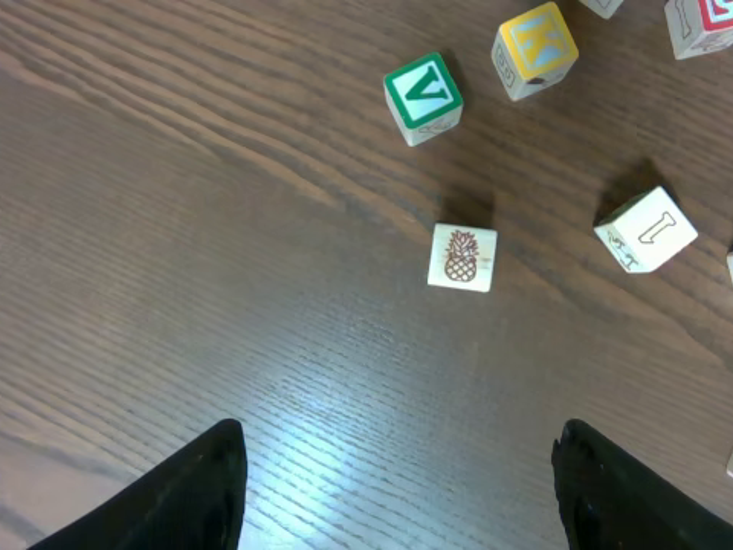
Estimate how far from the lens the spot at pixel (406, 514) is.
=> 26.7 centimeters.
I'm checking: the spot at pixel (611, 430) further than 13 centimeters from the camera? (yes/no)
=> Yes.
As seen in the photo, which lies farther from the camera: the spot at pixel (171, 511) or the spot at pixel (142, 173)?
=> The spot at pixel (142, 173).
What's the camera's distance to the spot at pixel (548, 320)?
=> 26.0 centimeters.
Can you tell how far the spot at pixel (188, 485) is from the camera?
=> 7.2 centimeters.
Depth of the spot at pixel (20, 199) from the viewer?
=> 29.3 centimeters.
